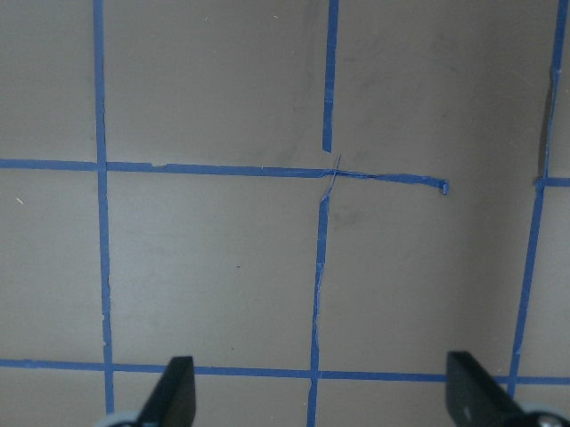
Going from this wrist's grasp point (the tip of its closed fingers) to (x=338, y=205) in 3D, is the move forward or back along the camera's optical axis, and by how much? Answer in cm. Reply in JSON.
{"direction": "forward", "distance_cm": 30.0}

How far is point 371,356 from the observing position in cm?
49.3

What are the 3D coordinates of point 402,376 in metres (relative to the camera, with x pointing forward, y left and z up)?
(0.498, -0.140, -0.195)

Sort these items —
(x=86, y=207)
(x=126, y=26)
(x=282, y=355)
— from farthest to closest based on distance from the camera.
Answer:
1. (x=282, y=355)
2. (x=86, y=207)
3. (x=126, y=26)

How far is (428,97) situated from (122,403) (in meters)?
0.505

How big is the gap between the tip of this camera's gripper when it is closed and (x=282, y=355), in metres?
0.350

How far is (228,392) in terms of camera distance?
19.73 inches

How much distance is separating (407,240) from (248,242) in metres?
0.179

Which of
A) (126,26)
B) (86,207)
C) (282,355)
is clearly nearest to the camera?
(126,26)

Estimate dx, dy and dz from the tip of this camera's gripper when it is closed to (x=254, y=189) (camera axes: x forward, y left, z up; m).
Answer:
(0.297, 0.047, 0.086)

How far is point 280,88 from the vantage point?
0.438 metres

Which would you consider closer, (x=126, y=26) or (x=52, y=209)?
(x=126, y=26)

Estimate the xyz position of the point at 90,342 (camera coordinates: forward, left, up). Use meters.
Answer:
(0.489, 0.232, -0.151)

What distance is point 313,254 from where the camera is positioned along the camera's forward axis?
1.545 feet

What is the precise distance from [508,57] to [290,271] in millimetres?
328

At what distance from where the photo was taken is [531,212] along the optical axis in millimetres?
462

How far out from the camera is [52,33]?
428 mm

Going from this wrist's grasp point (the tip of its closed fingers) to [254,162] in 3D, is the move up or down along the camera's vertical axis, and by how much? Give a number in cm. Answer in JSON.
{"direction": "up", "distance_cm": 11.5}

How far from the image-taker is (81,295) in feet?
1.572

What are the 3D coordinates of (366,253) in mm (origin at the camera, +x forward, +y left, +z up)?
(470, -91, -43)

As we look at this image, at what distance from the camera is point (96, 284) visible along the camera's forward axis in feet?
1.564

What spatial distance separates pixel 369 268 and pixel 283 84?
0.740ft

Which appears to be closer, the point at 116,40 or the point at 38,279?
the point at 116,40

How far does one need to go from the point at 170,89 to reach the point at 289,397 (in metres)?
0.383

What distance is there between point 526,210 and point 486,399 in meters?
0.411

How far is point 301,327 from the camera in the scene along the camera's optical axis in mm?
487

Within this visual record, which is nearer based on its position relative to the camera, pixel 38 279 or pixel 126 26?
pixel 126 26
